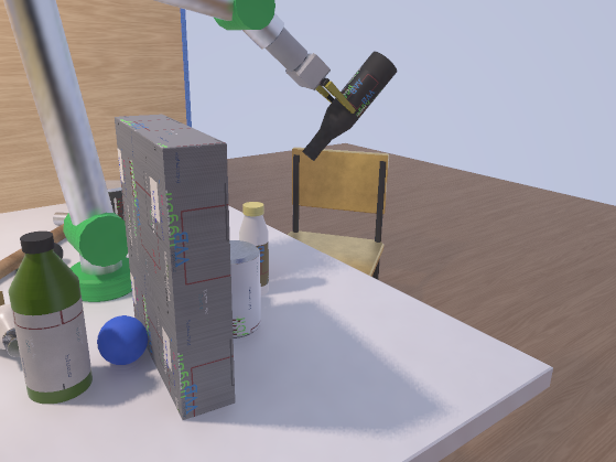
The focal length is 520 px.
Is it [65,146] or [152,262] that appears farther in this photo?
[65,146]

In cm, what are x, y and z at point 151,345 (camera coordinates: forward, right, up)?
(61.3, -18.5, -13.5)

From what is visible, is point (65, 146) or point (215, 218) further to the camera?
point (65, 146)

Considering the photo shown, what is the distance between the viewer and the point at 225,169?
0.463 metres

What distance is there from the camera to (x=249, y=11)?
2.727 feet

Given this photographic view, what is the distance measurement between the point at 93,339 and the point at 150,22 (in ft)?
2.725

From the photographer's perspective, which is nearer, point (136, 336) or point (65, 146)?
point (136, 336)

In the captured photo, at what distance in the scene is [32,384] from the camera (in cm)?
53.7

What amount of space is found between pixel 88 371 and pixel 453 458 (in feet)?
4.913

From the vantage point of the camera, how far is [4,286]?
0.795 metres

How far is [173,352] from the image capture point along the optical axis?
1.680ft

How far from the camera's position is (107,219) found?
0.727 m

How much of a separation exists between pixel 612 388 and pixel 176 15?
2095 mm

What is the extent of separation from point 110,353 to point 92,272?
0.212m

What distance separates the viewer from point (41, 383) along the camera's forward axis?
1.749 feet

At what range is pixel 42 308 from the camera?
0.506 meters

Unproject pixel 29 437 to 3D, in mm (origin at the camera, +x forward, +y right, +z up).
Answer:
(497, -268, -198)
